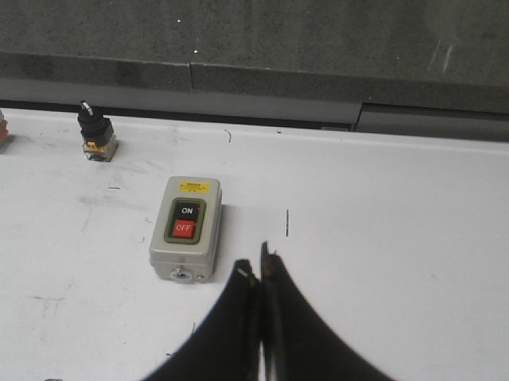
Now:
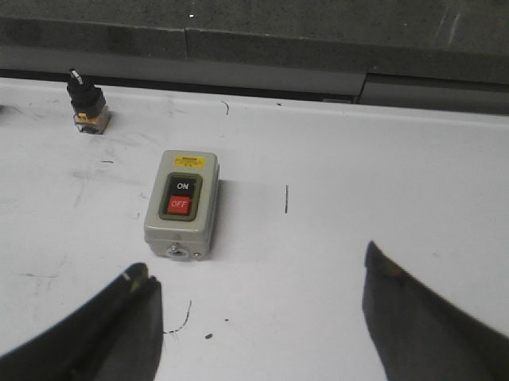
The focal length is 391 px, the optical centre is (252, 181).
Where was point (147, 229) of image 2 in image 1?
[152, 253]
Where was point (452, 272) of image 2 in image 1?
[450, 294]
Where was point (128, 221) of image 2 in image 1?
[134, 245]
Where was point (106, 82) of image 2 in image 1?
[114, 112]
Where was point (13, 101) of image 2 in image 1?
[25, 131]
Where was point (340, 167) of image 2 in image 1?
[339, 192]
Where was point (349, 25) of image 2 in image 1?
[344, 59]
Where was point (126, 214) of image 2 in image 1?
[132, 238]
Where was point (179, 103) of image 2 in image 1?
[183, 132]
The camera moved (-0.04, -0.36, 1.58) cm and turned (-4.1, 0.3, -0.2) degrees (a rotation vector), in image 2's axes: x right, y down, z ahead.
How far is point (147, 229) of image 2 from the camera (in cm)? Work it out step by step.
Match in image 1: (152, 253)
Lens distortion: small
Corrected for the turn = (152, 253) rotated by (4.1, -0.3, 0.2) degrees = (151, 224)
Disparity in y = 224 − 229 = -5 px, too small to triangulate
Estimated depth ≈ 33.9 cm
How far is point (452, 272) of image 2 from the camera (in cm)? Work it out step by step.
Match in image 1: (450, 294)
Lens distortion: small
Corrected for the turn = (450, 294) rotated by (4.1, -0.3, 0.2) degrees = (444, 265)
Disparity in x = 444 − 452 = -8 px, too small to triangulate
Estimated depth ≈ 37.7 cm
